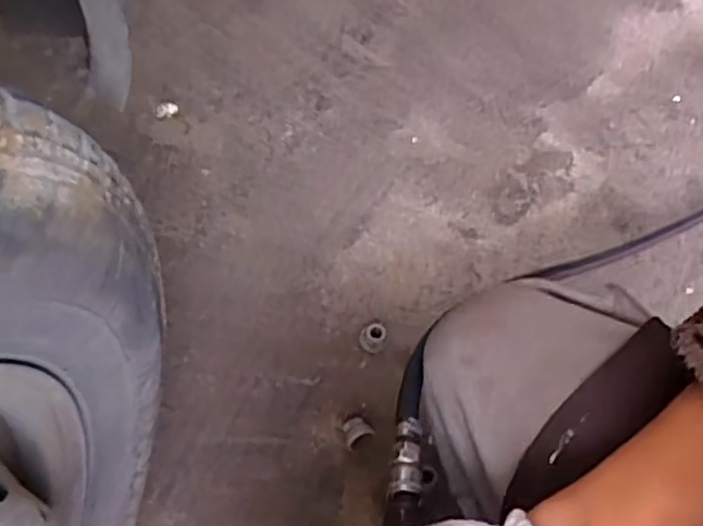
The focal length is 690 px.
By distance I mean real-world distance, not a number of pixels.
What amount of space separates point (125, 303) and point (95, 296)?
40 millimetres

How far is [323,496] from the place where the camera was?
0.689m

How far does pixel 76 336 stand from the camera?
337 mm

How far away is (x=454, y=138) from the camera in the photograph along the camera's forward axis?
937 mm

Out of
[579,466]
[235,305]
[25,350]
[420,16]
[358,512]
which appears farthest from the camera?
[420,16]

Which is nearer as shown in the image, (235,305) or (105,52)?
(105,52)

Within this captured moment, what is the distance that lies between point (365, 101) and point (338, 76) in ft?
0.198

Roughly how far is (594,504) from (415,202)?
1.871 feet

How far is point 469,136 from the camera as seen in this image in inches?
37.02

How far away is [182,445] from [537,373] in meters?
0.417

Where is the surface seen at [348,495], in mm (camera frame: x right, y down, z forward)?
(-3, 230, 688)

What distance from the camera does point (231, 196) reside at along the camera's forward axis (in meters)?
0.869

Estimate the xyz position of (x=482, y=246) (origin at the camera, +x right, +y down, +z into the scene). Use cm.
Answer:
(16.3, -2.1, 86.3)

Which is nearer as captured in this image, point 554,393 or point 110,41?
point 110,41

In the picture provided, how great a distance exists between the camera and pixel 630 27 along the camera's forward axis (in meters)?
1.060

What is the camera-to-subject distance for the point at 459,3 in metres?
1.095

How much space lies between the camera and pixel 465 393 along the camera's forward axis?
451mm

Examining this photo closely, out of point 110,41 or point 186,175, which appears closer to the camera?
point 110,41

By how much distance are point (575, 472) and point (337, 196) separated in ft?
1.770

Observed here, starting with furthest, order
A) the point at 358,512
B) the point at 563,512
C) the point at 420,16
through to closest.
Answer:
1. the point at 420,16
2. the point at 358,512
3. the point at 563,512

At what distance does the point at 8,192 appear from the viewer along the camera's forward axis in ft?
0.765

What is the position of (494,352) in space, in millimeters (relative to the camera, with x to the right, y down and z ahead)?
(93, 58, 450)

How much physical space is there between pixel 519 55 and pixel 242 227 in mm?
506
